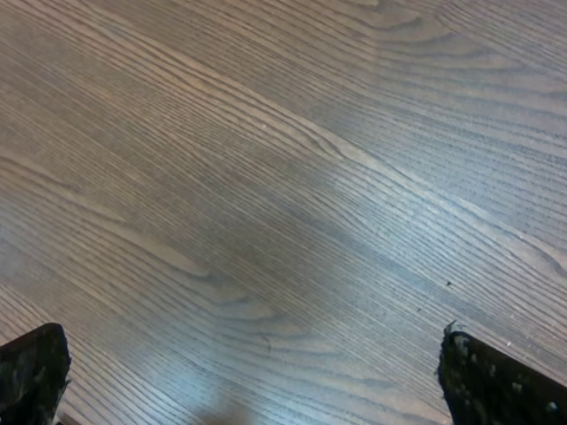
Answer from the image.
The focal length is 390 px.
Q: camera to point (302, 178) distance pls
Use centimetres.
A: 34.0
Q: I want to know how far point (86, 100) is from the camera. Use centimetres.
A: 35.9
Q: How much distance separates the camera from point (344, 83) in centimetres?
A: 33.8
